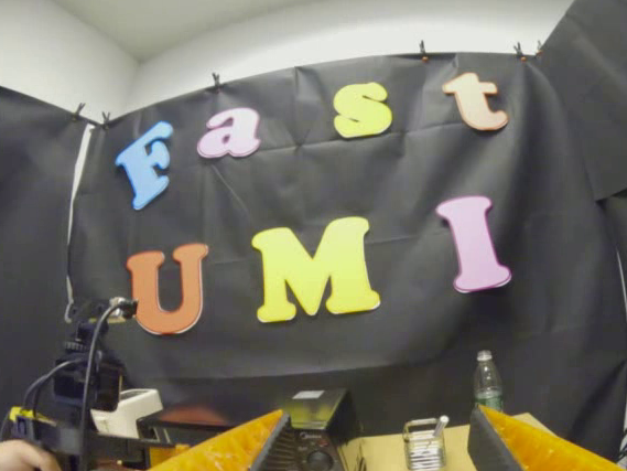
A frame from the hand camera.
Question: Please tell me the depth of the point at 350,424 as seen from the camera. Roughly is fine. Answer in a sentence.
Answer: The range from the camera to the point at 350,424 is 0.5 metres.

Question: Can you estimate how far the point at 227,140 is from the point at 350,424? Roughly is fine. Answer in a sentence.
Answer: Measured point to point, the point at 350,424 and the point at 227,140 are 1.2 metres apart.

Question: Can you tell if the point at 510,141 is more than 0.4 metres away from the camera? (yes/no)
Answer: yes

Question: Measure how far the point at 262,391 and the point at 510,141 are from each other. Roughly is fine. Answer in a sentence.
Answer: The vector from the point at 262,391 to the point at 510,141 has a length of 1.1 metres.

Question: How far is the point at 126,265 from me, looking through this camera? Roughly is fine. Answer in a sentence.
Answer: The distance between the camera and the point at 126,265 comes out to 1.2 metres.

Question: Give me the range from the camera to the point at 227,140. Roughly is fine. Answer in a sentence.
Answer: In this image, the depth of the point at 227,140 is roughly 1.3 metres.

Question: what depth is the point at 253,148 at
Roughly is fine. Answer in a sentence.
Answer: The camera is separated from the point at 253,148 by 1.2 metres.

Question: From where this photo was taken, how far away is the point at 262,391? Roughly is fine. Answer in a sentence.
Answer: The point at 262,391 sits 0.9 metres from the camera.

